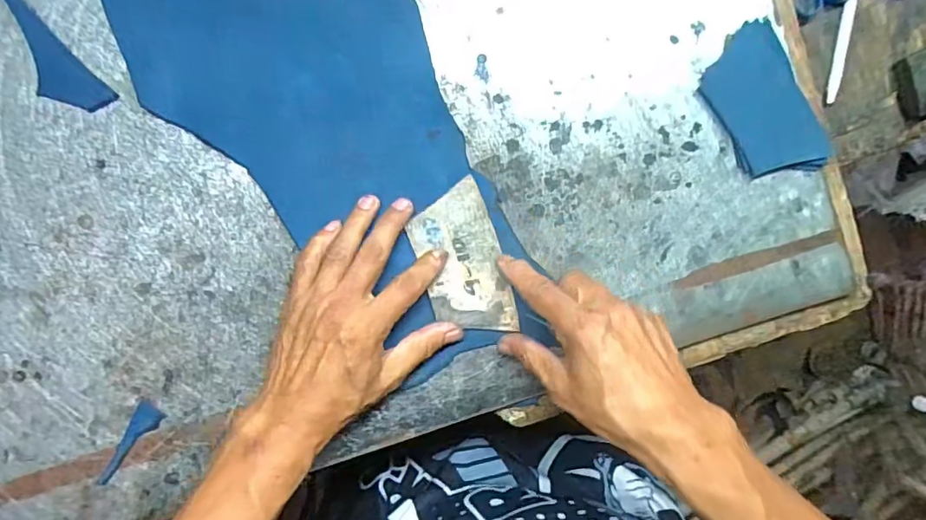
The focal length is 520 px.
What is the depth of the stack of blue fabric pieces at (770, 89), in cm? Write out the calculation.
Endpoints: (744, 24), (818, 167)
True span ≈ 12.5 cm
Span in pixels = sqrt((818 - 744)^2 + (167 - 24)^2) = 161 px
Distance from the camera = focal length * true span / span in pixels = 520 * 12.5 / 161 = 40.4 cm
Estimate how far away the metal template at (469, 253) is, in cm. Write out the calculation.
Endpoints: (462, 178), (517, 332)
True span ≈ 12.0 cm
Span in pixels = sqrt((517 - 462)^2 + (332 - 178)^2) = 164 px
Distance from the camera = focal length * true span / span in pixels = 520 * 12.0 / 164 = 38.0 cm
